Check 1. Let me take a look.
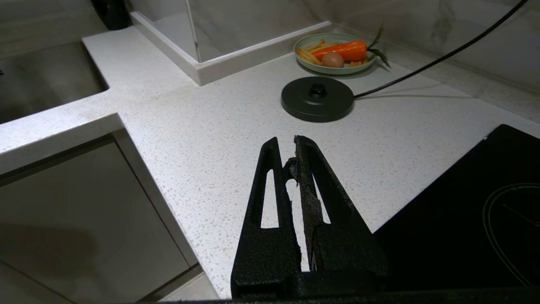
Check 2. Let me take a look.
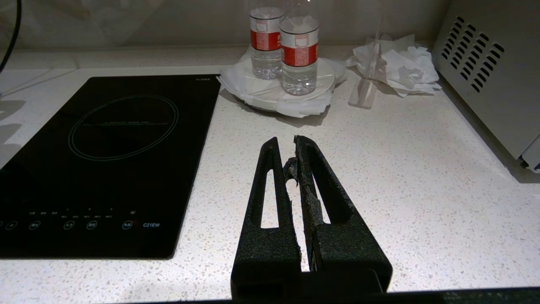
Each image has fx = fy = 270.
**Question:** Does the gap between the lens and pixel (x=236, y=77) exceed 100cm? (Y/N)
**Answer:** N

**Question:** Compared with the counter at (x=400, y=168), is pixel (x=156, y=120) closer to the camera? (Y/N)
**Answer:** N

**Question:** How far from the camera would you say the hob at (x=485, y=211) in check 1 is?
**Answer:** 33.7cm

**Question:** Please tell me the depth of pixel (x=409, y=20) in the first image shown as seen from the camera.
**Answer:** 58.1cm

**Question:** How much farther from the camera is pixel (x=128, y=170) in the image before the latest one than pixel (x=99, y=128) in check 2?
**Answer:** 15.7cm

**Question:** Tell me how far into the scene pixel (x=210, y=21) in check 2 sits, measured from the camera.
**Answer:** 59.3cm

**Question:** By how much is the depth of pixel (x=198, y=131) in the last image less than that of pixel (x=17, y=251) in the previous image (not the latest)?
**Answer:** 11.6cm

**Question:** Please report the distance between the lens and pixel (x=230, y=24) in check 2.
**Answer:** 59.8cm

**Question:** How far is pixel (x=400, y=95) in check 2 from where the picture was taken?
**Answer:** 52.8cm

